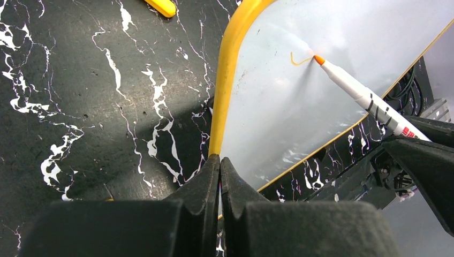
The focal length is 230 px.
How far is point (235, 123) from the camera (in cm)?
13.0
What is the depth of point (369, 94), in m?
0.13
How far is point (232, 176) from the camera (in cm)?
10.3
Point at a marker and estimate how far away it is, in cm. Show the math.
Position in the image: (369, 101)
Endpoints: (314, 55), (412, 137)
Size in pixels = sqrt((412 - 314)^2 + (137 - 55)^2) = 128 px
Physical size: about 7.6 cm
Distance = focal length * physical size / size in pixels = 230 * 7.6 / 128 = 13.7 cm
